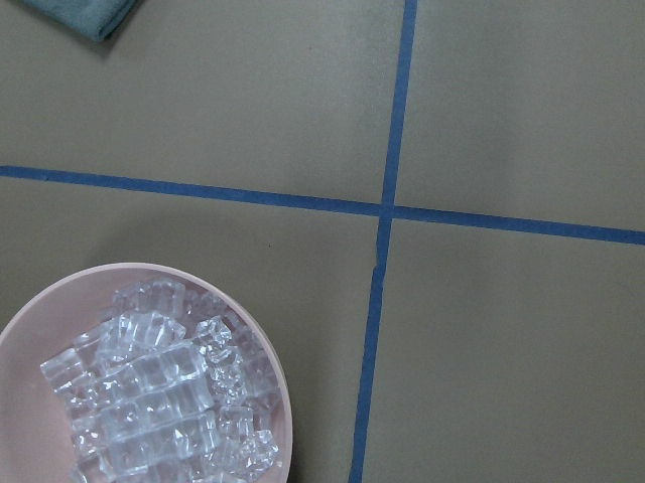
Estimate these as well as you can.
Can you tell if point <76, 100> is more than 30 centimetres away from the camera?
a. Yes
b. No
a. Yes
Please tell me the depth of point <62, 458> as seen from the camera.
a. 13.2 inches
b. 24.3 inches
a. 13.2 inches
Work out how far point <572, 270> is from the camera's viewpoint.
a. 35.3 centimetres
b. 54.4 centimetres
a. 35.3 centimetres
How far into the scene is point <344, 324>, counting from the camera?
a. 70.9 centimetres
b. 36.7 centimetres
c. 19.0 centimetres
b. 36.7 centimetres
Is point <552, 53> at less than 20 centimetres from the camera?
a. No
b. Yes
a. No
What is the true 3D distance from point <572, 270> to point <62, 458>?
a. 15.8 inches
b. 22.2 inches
a. 15.8 inches
